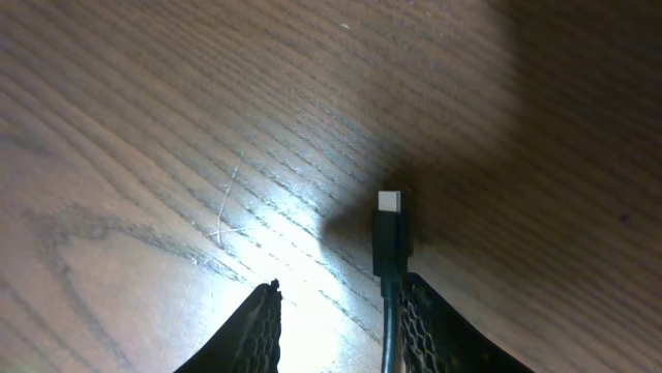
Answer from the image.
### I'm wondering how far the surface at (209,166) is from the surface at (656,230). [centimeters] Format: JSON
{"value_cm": 15.0}

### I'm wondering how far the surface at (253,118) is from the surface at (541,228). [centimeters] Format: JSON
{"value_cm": 10.4}

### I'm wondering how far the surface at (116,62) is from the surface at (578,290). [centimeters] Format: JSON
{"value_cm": 18.4}

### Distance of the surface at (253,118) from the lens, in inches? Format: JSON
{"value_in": 4.8}

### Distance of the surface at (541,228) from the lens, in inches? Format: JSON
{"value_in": 4.3}

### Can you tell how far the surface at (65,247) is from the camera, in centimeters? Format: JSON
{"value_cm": 14.3}

